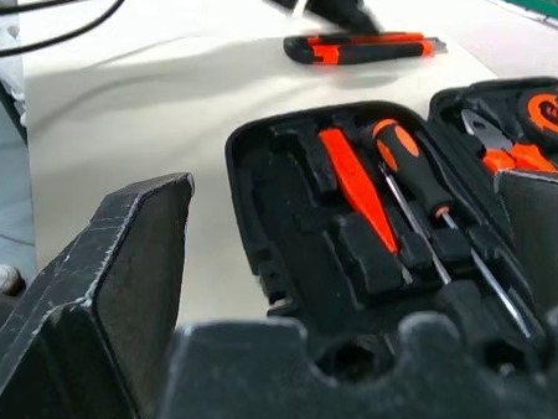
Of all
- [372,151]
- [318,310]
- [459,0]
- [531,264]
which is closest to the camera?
[531,264]

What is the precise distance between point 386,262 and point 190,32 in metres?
0.299

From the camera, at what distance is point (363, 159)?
1.042ft

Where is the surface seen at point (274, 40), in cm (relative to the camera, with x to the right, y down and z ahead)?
(-0.4, -15.7, 44.5)

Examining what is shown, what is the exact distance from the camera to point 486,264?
26.2 cm

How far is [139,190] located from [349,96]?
0.331 metres

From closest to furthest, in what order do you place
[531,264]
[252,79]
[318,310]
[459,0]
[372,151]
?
[531,264], [318,310], [372,151], [252,79], [459,0]

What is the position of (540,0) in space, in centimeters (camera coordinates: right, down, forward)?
(28.5, -22.8, 49.9)

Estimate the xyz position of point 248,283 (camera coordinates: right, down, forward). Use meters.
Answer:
(-0.016, 0.039, 0.268)

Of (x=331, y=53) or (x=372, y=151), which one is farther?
(x=331, y=53)

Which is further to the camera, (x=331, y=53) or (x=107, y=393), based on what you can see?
(x=331, y=53)

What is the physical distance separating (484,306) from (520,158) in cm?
11.5

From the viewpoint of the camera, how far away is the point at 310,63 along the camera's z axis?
16.21 inches

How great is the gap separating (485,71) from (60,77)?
0.362 m

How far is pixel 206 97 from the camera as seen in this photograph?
0.378 meters

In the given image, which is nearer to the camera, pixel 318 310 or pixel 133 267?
pixel 133 267

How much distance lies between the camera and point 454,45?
46.1 cm

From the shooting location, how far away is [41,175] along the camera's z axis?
0.316 meters

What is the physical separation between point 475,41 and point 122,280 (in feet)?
1.614

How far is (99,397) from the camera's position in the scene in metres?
0.064

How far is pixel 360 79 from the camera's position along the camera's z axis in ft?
1.338

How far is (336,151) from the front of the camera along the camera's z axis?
31.2 centimetres

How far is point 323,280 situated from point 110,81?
24.3 centimetres
